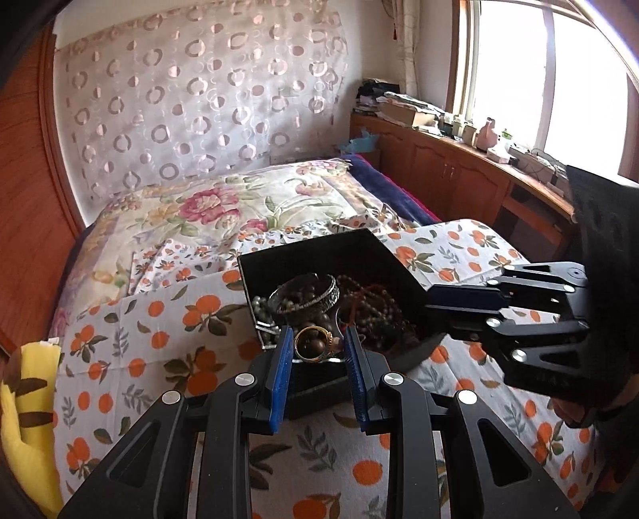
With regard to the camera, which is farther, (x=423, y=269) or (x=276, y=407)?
(x=423, y=269)

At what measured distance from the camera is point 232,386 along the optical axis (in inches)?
2.88

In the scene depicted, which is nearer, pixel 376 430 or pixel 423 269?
pixel 376 430

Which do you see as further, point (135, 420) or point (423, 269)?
point (423, 269)

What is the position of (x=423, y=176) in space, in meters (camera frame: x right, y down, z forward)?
(0.698, -0.634, 1.449)

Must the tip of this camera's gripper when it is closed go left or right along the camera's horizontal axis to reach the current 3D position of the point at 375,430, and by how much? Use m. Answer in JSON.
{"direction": "right", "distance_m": 0.018}

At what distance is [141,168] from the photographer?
1.40 meters

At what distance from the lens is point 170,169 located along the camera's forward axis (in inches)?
60.22

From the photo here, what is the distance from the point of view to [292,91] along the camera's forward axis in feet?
5.08

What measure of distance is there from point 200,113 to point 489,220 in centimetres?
203.2

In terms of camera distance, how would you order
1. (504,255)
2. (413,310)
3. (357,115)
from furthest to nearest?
(357,115) > (504,255) > (413,310)

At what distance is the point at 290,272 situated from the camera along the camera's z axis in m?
0.22

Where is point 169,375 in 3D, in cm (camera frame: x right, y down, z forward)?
(-12.9, 8.9, 17.0)

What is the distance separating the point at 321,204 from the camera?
3.060 ft

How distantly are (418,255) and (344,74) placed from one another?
208.1 centimetres

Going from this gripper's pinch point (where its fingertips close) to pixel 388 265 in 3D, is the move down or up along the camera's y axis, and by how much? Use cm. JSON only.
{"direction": "up", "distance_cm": 4.0}

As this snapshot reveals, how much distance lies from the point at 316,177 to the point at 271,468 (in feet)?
3.86

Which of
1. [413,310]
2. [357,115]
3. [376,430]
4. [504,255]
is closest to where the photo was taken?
[376,430]

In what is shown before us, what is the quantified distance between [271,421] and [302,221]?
804mm

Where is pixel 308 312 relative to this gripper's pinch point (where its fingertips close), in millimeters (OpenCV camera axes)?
(-7, -6, 40)

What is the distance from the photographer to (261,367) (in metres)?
0.09

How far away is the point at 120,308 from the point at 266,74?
1.92m

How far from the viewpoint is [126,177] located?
1.37m

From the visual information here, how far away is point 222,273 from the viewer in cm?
26.2

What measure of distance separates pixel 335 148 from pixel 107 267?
6.478 ft

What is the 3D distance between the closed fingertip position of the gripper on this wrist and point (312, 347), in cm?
3.1

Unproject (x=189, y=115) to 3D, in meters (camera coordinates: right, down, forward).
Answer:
(-0.946, -1.140, 1.348)
